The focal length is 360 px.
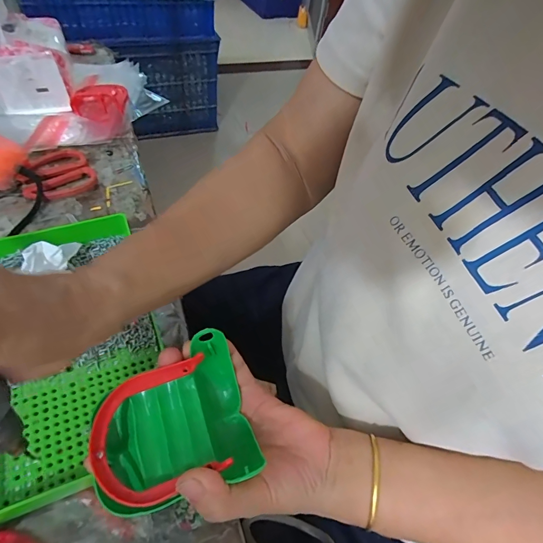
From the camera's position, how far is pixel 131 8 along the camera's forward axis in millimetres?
1491

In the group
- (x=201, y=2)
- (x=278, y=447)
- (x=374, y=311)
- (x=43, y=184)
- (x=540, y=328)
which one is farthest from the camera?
(x=201, y=2)

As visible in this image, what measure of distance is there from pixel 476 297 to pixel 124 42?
1931 mm

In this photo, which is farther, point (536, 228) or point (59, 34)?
point (59, 34)

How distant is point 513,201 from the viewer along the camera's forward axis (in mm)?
159

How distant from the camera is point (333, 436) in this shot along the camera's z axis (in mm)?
265

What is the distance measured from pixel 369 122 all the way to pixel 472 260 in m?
0.12

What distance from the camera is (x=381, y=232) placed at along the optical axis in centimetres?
19.9

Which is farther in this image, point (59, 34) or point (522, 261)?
point (59, 34)

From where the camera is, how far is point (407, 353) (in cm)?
21.4

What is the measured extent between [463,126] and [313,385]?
25.6 centimetres

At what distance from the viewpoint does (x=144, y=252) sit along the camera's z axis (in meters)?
0.22

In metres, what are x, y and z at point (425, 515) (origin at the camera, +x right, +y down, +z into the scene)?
(0.100, 0.159, 0.233)

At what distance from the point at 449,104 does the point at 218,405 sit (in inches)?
9.19

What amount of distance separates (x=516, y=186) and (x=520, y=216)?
0.01 metres

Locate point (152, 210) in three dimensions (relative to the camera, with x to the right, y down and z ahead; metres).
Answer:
(-0.152, -0.078, 0.456)

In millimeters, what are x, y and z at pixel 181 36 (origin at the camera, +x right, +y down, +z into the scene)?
(-396, -1035, 1578)

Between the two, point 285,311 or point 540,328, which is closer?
point 540,328

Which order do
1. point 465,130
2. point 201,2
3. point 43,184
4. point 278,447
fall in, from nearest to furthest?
point 465,130 < point 278,447 < point 43,184 < point 201,2

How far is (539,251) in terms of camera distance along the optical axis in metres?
0.15

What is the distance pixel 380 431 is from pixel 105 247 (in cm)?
32.3

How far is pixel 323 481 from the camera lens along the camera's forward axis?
23.9cm

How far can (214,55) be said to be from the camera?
166.5 cm
